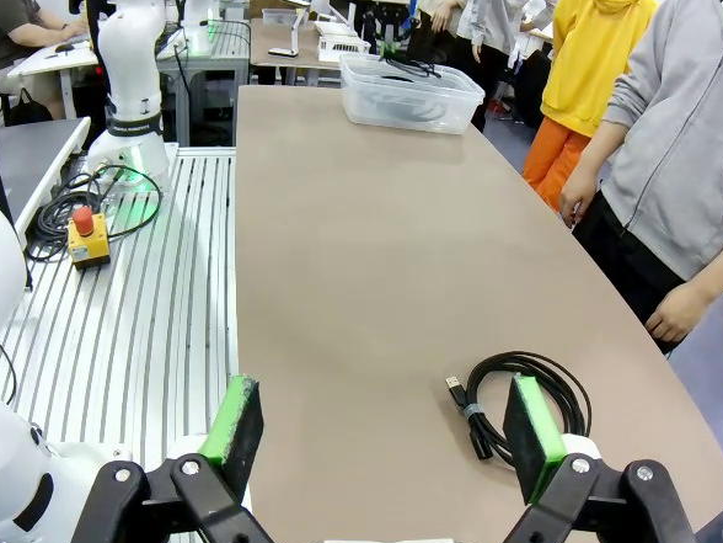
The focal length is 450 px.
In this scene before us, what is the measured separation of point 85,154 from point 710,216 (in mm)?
1384

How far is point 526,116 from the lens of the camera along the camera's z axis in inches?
146.53

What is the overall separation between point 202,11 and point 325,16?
116.9 centimetres

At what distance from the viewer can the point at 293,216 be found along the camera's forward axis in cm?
66.3

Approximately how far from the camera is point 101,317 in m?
0.63

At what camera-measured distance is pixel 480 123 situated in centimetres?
222.2

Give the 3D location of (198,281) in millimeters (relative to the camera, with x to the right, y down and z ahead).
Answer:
(-279, 17, 729)

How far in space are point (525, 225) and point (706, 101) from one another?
0.43 metres

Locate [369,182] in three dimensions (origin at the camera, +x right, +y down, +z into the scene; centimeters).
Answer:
(1.4, -15.6, 77.4)

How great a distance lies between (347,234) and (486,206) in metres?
0.29

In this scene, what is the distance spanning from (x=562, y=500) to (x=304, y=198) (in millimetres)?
659

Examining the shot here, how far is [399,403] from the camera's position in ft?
1.47

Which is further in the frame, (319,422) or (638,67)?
(638,67)

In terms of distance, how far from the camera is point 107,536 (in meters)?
0.07

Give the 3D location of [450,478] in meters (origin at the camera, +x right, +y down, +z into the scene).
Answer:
(0.085, 0.198, 0.390)

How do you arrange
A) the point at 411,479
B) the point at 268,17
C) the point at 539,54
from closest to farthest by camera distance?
the point at 411,479 → the point at 268,17 → the point at 539,54

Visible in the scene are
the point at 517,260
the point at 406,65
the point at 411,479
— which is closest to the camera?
the point at 411,479

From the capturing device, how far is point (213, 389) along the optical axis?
58.2cm

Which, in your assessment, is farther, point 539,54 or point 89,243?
point 539,54

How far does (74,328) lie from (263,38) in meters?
1.96

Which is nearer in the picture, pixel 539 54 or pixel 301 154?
pixel 301 154

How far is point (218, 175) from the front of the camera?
994 millimetres

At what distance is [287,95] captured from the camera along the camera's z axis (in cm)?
104.6
